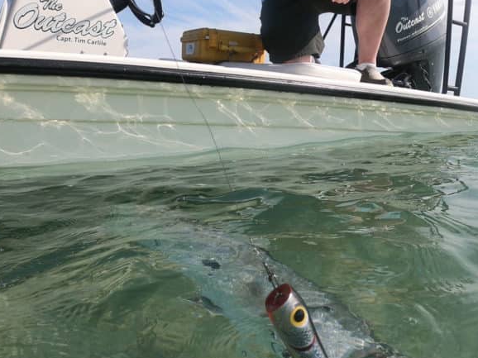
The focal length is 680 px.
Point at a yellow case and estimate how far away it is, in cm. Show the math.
Location: (222, 46)
Opposite edges: (182, 43), (265, 51)
Span in pixels = √((265 - 182)² + (51 - 43)²) = 83 px
Actual span ≈ 36.5 cm
Depth = focal length × actual span / span in pixels = 680 × 36.5 / 83 = 299.0 cm
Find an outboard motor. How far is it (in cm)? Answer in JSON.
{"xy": [413, 28], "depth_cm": 358.0}
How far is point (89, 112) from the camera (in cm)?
229.4
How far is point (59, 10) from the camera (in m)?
2.363
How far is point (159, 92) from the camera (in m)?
2.377
